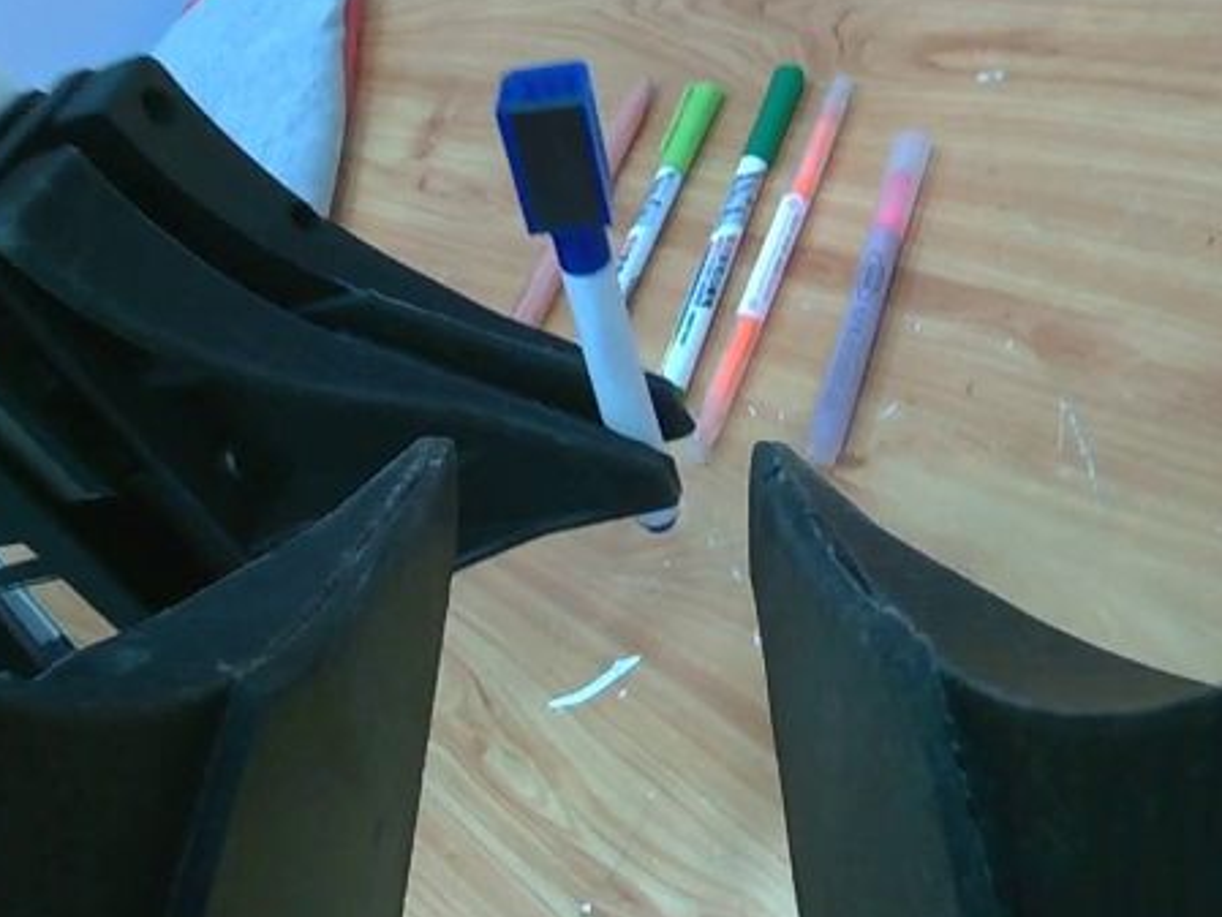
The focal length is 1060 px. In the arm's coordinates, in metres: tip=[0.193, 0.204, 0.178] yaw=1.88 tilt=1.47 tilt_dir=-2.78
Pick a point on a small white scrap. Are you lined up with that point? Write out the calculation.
Small white scrap: pixel (621, 670)
Where the gripper would land if it went straight down: (904, 724)
Gap right in the picture ≈ -0.084 m
Gap up in the picture ≈ 0.026 m
Picture right, in the arm's axes = (cos(yaw), sin(yaw)) = (cos(1.88), sin(1.88)) = (-0.304, 0.953)
Picture up, in the arm's axes = (-sin(yaw), cos(yaw)) = (-0.953, -0.304)
Move = gap right * picture right + gap up * picture up = -0.084 * (-0.304, 0.953) + 0.026 * (-0.953, -0.304) = (0.001, -0.088) m
Goal = tip + move = (0.193, 0.204) + (0.001, -0.088) = (0.194, 0.116) m
Length of the move = sqrt(0.001^2 + (-0.088)^2) = 0.088 m
Lined up (within 0.02 m)? 0.088 >= 0.02, so no
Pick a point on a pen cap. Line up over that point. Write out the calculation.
Pen cap: pixel (700, 102)
Where the gripper would land if it went straight down: (904, 724)
Gap right in the picture ≈ -0.041 m
Gap up in the picture ≈ 0.237 m
Picture right, in the arm's axes = (cos(yaw), sin(yaw)) = (cos(1.88), sin(1.88)) = (-0.304, 0.953)
Picture up, in the arm's axes = (-sin(yaw), cos(yaw)) = (-0.953, -0.304)
Move = gap right * picture right + gap up * picture up = -0.041 * (-0.304, 0.953) + 0.237 * (-0.953, -0.304) = (-0.213, -0.111) m
Goal = tip + move = (0.193, 0.204) + (-0.213, -0.111) = (-0.020, 0.093) m
Length of the move = sqrt((-0.213)^2 + (-0.111)^2) = 0.240 m
Lined up to begin with (within 0.02 m)? 0.240 >= 0.02, so no
